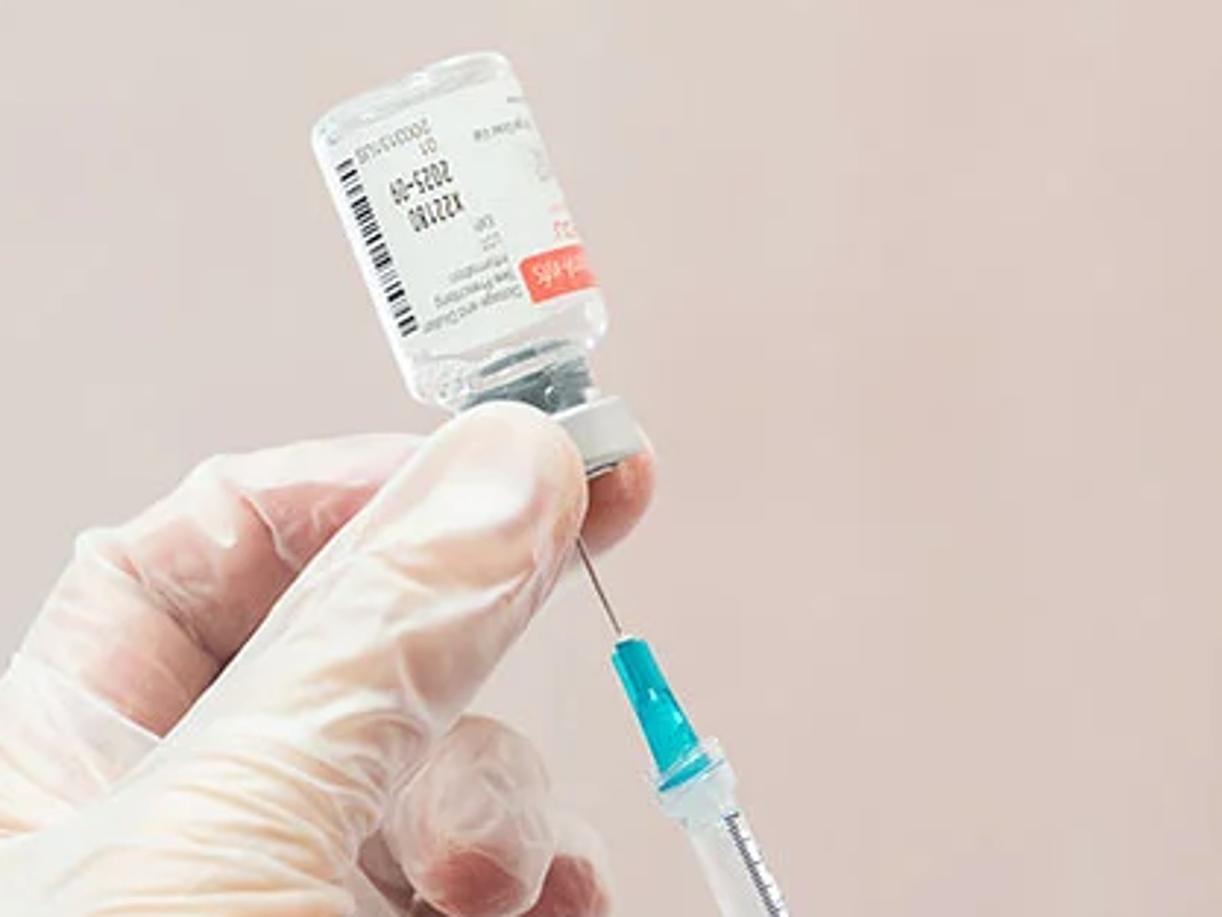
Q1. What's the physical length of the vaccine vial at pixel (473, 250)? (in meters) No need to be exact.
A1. 0.04 m

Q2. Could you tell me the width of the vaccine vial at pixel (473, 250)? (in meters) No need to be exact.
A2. 0.02 m

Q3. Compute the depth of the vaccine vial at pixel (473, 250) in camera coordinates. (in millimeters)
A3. 340 mm

